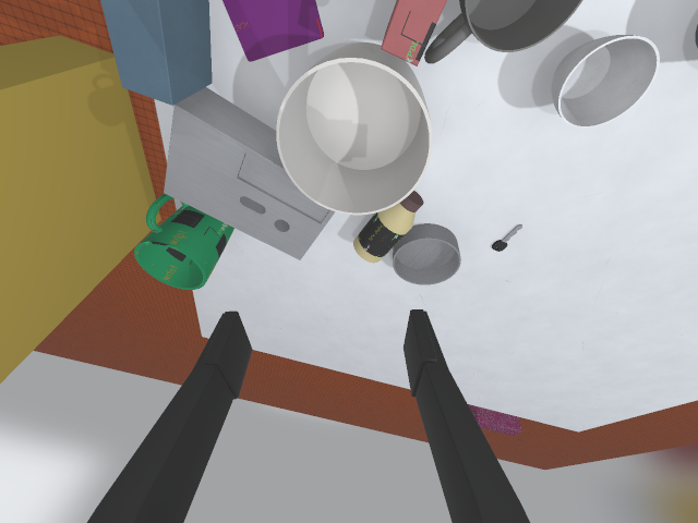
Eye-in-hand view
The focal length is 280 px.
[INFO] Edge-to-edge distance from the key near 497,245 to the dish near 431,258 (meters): 0.05
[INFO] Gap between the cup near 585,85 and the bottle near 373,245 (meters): 0.15
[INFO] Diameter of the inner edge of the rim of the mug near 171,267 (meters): 0.08
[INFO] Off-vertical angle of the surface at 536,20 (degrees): 5
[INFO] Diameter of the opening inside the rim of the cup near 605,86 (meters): 0.06
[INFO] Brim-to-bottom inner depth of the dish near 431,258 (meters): 0.03
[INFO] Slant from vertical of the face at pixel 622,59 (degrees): 17
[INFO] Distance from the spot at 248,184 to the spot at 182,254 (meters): 0.20
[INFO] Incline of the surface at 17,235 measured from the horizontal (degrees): 90
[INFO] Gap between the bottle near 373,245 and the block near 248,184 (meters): 0.05
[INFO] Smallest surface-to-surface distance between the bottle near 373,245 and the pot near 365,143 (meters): 0.03
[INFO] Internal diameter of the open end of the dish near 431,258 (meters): 0.09
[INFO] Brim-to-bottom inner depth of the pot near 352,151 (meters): 0.09
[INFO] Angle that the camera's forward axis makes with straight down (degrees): 46
